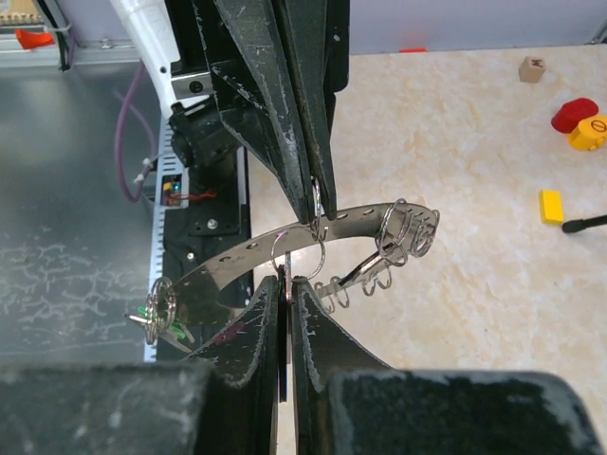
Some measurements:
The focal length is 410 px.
The spot at pixel (444, 298) closer than the spot at pixel (79, 55)? True or false?
Answer:
True.
What depth does the camera see the spot at pixel (272, 71) at in centimetres?
Answer:
12.6 centimeters.
Out of the spot at pixel (403, 357) and the spot at pixel (590, 162), which is closer in?
Answer:
The spot at pixel (403, 357).
I'd like the distance from the camera to the spot at pixel (124, 214). Use centimetres.
Answer:
56.2 centimeters.
Let me check the distance from the spot at pixel (590, 162) to the spot at pixel (124, 214). Use centimetres.
Answer:
70.5 centimeters.
